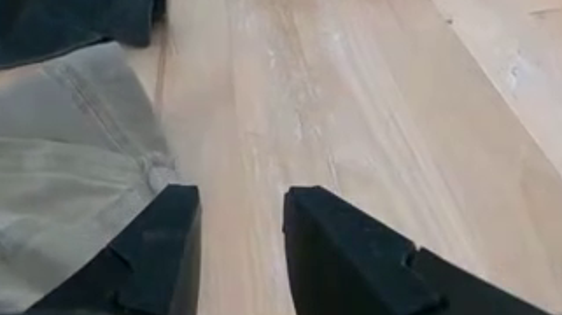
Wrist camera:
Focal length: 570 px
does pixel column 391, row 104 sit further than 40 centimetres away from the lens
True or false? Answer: false
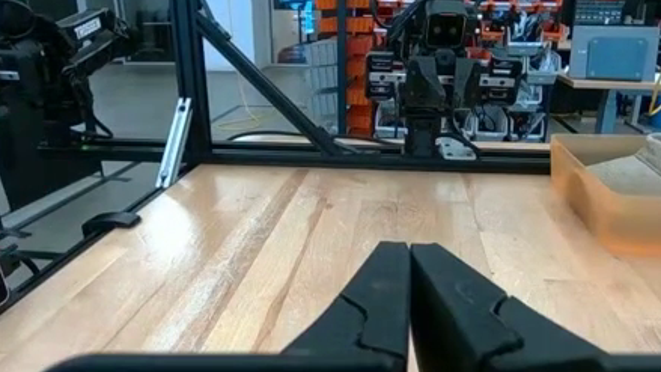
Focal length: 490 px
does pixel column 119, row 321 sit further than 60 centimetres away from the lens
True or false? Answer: false
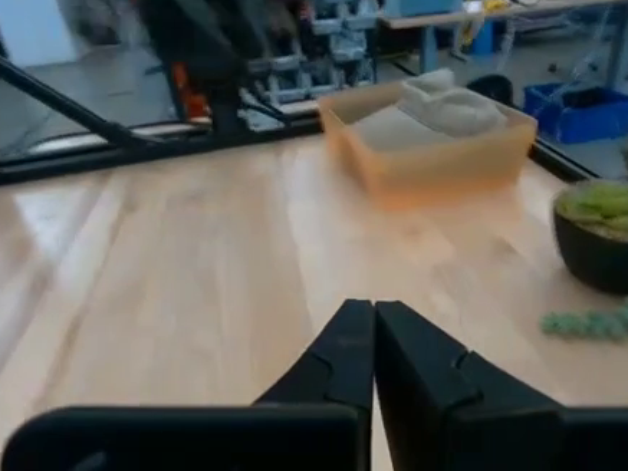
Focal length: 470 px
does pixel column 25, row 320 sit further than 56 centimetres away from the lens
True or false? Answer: false
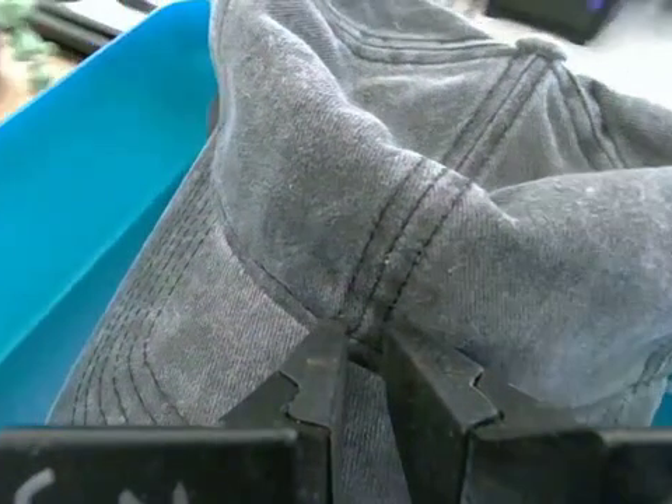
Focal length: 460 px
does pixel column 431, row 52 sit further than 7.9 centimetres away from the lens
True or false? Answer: true
